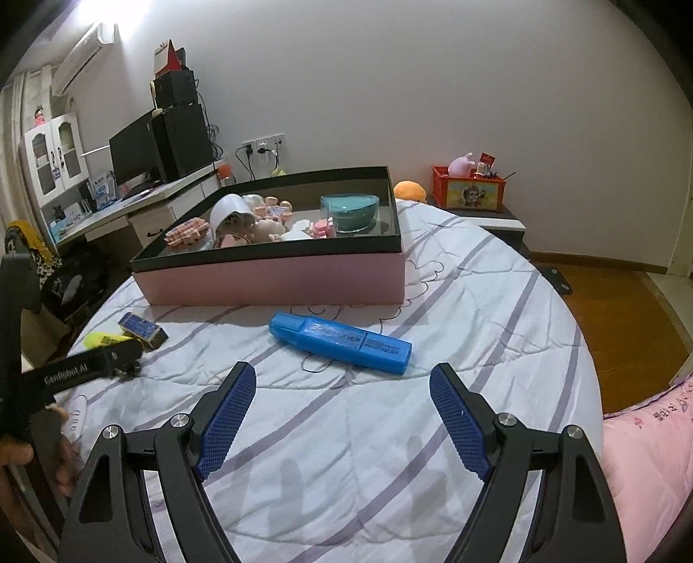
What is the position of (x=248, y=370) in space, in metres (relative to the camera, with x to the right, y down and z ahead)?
(-0.039, 0.031, 0.106)

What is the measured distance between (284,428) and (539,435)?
5.01 inches

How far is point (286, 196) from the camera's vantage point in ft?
1.27

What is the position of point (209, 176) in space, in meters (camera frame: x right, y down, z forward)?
(-0.661, -0.606, 1.133)

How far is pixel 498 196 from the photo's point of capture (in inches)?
39.61

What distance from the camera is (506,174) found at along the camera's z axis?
111.3cm

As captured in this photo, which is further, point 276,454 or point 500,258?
point 500,258

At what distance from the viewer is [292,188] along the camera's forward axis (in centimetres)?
38.2

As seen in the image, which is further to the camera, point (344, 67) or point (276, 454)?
point (344, 67)

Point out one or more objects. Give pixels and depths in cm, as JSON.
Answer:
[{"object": "striped bedspread", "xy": [346, 433], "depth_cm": 13.2}]

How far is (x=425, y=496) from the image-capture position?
0.10 m

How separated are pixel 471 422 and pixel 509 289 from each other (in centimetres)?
17.0

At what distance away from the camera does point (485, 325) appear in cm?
17.3

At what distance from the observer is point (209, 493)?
0.340ft

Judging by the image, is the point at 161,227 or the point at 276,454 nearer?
the point at 276,454

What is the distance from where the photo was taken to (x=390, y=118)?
105.2 cm

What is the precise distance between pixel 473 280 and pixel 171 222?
1140 millimetres

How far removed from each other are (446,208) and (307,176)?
36.16 inches
